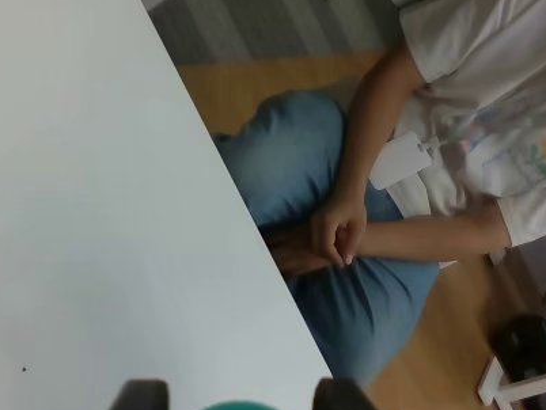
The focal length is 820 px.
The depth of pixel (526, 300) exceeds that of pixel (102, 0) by 3.15 m.
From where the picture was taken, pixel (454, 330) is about 2.93 m away.
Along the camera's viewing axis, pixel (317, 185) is 1.14 m out.
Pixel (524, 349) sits 3.39 m from the camera.
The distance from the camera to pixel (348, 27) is 2.88 m.
